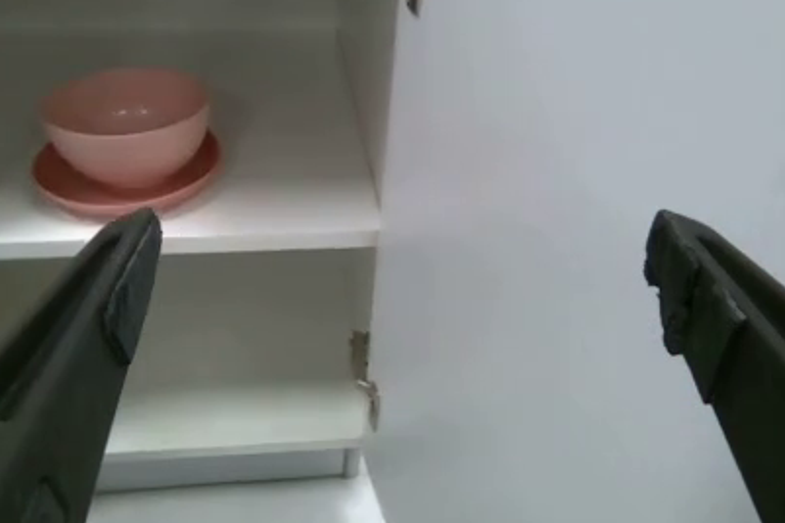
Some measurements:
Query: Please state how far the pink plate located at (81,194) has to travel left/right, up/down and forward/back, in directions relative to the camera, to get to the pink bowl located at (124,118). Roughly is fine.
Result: 1cm to the right / 8cm up / 7cm forward.
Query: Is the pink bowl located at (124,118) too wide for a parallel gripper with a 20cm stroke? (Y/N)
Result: N.
